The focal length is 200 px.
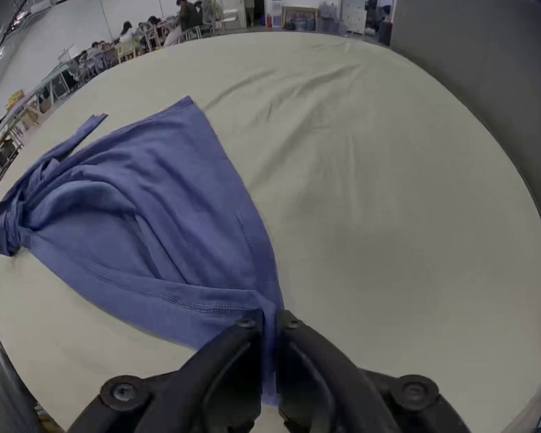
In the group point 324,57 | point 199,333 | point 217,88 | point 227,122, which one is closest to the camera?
point 199,333

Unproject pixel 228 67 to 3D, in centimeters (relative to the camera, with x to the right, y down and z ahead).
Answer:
(-8.9, -32.2, 34.8)

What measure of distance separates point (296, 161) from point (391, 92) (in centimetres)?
29.3

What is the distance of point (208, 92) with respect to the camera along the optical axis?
27.4cm

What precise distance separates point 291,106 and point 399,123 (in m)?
0.153

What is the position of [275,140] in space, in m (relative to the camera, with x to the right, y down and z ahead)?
(0.005, -0.077, 0.193)

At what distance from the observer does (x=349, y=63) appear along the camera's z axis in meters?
0.373

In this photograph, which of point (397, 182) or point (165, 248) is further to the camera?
point (397, 182)

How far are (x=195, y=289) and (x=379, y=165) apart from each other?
7.45 inches

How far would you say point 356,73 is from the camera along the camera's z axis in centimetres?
33.0

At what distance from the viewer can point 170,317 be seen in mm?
85

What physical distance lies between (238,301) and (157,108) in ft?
1.072

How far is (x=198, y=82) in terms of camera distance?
0.307 metres

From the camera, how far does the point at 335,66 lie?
1.147 ft

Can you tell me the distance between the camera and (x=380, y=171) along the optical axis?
0.558ft

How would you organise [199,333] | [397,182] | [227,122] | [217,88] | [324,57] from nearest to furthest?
[199,333]
[397,182]
[227,122]
[217,88]
[324,57]

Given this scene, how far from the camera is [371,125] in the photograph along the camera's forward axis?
0.699ft

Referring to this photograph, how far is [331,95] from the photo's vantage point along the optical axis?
0.255 meters

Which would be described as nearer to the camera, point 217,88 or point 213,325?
point 213,325

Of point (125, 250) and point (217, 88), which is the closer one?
point (125, 250)

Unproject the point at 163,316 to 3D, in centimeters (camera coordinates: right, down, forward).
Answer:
(-5.6, 5.2, 8.5)

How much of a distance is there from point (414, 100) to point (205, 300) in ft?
1.474

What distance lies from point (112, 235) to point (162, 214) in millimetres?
42
